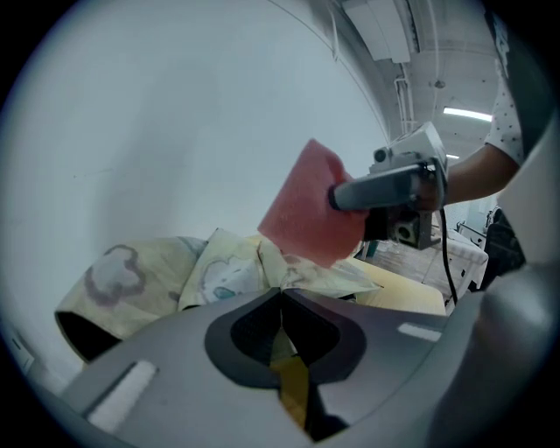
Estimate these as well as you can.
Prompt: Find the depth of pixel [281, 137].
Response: Around 0.502 metres

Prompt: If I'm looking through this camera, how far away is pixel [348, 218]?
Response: Around 0.117 metres

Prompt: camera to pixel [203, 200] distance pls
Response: Around 0.374 metres

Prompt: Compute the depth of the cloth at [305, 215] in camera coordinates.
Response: Around 0.118 metres

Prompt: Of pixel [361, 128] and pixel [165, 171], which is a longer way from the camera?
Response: Pixel [361, 128]

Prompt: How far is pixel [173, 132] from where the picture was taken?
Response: Around 0.263 metres

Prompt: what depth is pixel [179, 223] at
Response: Around 0.341 metres

